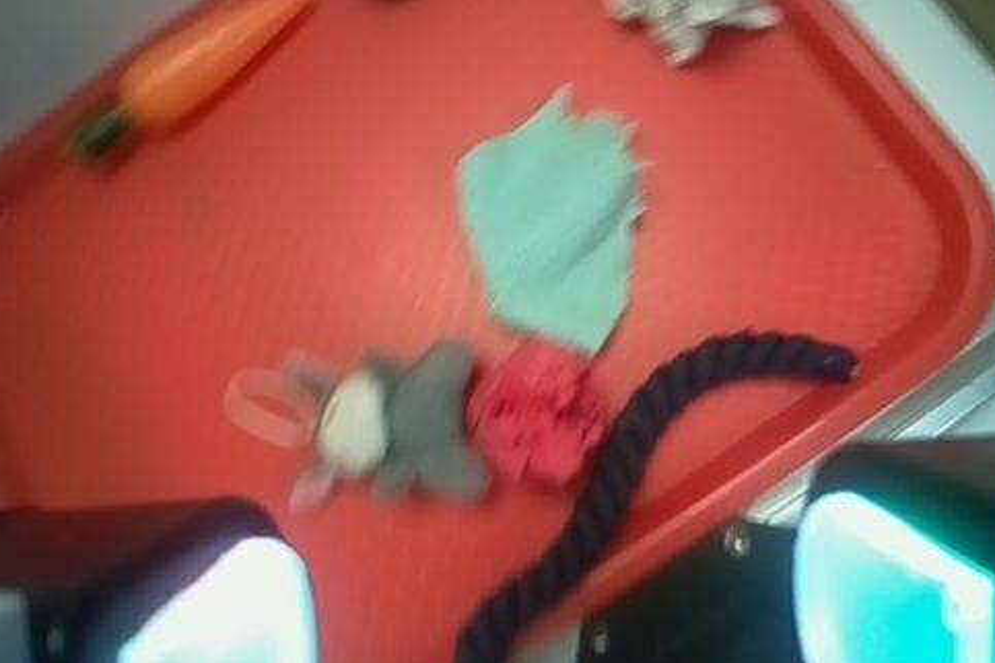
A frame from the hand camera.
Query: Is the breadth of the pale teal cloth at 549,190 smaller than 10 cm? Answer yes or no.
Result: Yes
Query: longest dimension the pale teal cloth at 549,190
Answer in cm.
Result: 10.0 cm
